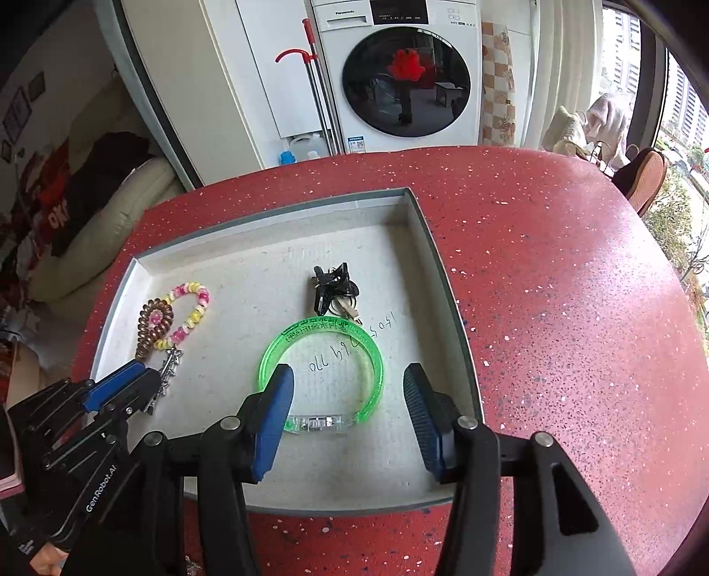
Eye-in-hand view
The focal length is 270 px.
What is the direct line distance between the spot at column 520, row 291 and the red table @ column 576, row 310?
The estimated distance from the red table @ column 576, row 310 to the spot at column 520, row 291 is 5.2cm.
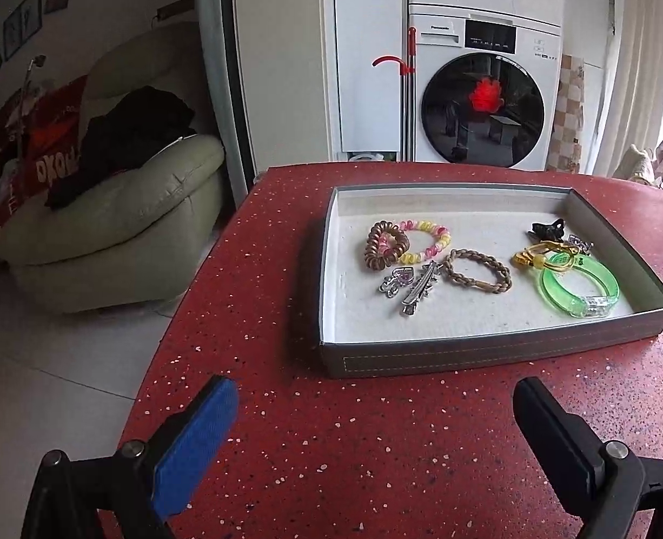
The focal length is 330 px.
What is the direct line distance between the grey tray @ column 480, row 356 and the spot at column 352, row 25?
The estimated distance from the spot at column 352, row 25 to the grey tray @ column 480, row 356 is 121.8cm.
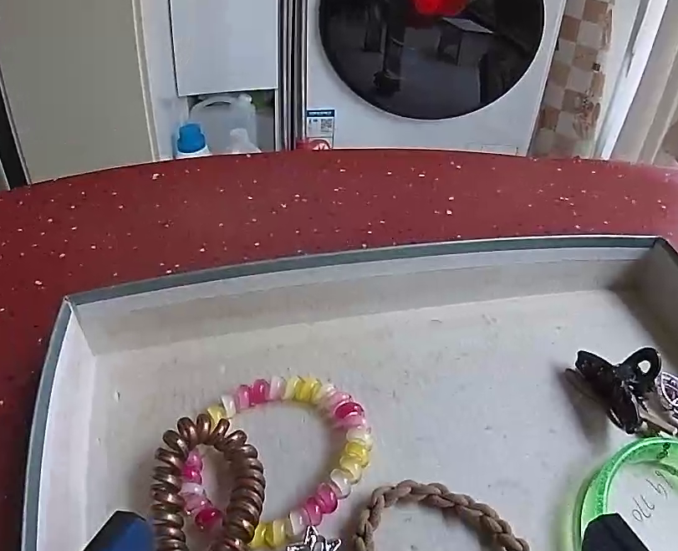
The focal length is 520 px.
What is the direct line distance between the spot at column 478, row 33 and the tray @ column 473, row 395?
The estimated distance from the tray @ column 473, row 395 to the spot at column 478, row 33 is 106.0cm.
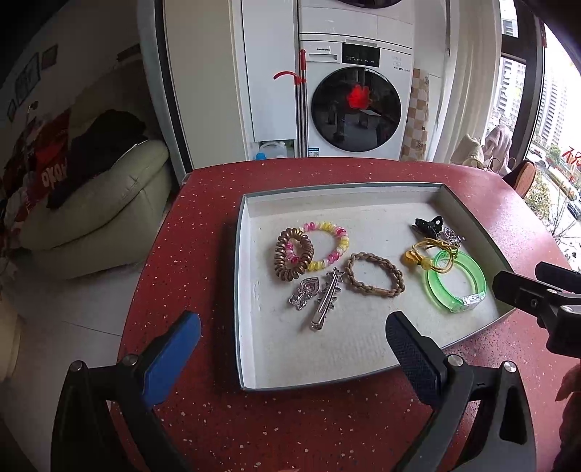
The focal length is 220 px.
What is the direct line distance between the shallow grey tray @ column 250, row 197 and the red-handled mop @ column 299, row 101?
The estimated distance from the red-handled mop @ column 299, row 101 to the shallow grey tray @ column 250, row 197 is 76.8cm.
